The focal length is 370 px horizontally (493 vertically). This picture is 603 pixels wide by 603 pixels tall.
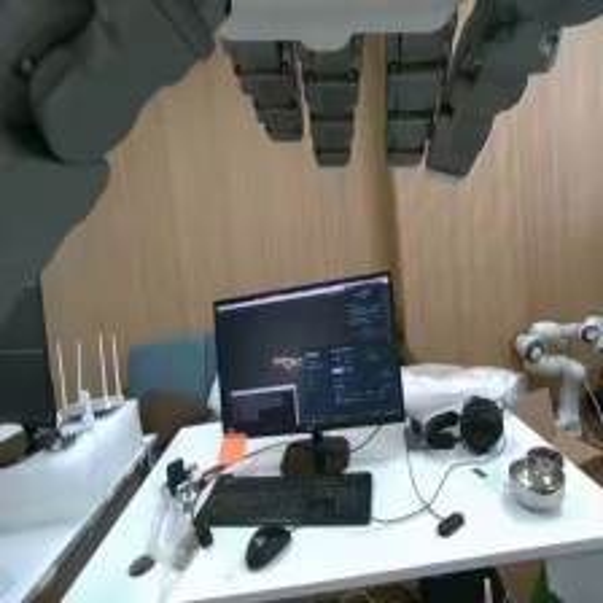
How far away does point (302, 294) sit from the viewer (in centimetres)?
111.6

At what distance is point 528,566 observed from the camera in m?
1.74

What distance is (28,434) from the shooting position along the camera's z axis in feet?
3.84

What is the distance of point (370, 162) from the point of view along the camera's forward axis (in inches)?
108.30

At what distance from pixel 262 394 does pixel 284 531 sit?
355mm

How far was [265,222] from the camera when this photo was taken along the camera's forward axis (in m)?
2.81

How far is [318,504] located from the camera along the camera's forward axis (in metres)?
0.92

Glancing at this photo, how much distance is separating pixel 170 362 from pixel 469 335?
2164 millimetres

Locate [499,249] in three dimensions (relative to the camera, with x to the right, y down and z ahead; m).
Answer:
(1.362, -0.270, 2.577)

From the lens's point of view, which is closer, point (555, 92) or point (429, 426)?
point (429, 426)

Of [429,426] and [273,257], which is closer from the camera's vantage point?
[429,426]

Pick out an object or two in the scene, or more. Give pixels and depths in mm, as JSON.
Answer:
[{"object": "shiny metal bowl", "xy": [537, 480], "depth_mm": 819}, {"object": "white desk", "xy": [410, 539], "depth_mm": 789}, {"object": "monitor", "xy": [308, 362], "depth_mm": 1107}, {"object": "keyboard", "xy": [289, 499], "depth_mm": 956}, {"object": "black mouse", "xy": [267, 545], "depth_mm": 796}]

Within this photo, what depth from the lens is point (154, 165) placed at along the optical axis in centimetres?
281.1

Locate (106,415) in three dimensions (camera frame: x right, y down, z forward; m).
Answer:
(-0.696, 0.305, 1.281)

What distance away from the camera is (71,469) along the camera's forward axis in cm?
101.9

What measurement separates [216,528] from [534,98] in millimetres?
2926

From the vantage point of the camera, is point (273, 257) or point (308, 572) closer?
point (308, 572)

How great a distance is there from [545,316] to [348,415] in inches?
92.35
